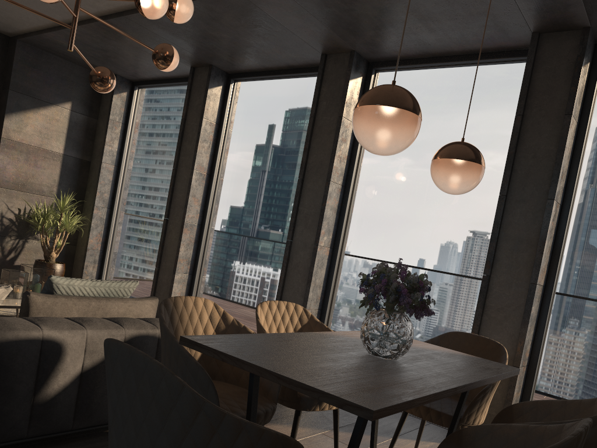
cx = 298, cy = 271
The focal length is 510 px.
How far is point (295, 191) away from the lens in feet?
16.3

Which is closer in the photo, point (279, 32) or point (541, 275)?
point (541, 275)

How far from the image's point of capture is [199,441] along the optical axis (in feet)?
3.81

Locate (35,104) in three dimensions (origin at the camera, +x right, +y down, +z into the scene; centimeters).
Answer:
(-335, -212, 655)

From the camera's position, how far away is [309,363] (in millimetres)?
1724

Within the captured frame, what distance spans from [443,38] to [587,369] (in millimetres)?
2751

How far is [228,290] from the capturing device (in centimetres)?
582

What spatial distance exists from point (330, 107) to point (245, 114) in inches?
55.2

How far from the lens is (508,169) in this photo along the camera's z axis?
12.4 feet

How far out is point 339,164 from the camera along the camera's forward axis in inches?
189

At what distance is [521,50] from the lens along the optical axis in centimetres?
405

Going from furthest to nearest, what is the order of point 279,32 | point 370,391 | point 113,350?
point 279,32, point 370,391, point 113,350

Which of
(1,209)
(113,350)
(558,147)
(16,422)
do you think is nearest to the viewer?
(113,350)

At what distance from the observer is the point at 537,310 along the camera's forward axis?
375 centimetres

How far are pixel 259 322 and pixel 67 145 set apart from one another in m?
5.60

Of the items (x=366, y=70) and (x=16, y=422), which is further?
(x=366, y=70)

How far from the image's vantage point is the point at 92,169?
23.7 ft

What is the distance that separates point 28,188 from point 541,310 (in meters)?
6.17

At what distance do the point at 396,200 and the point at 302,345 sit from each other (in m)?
2.92

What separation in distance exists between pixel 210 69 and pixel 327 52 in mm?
1630

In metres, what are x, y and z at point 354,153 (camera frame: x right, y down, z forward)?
(0.54, -1.12, 4.91)

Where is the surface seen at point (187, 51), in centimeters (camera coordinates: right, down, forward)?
(-120, -237, 554)

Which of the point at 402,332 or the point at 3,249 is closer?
the point at 402,332
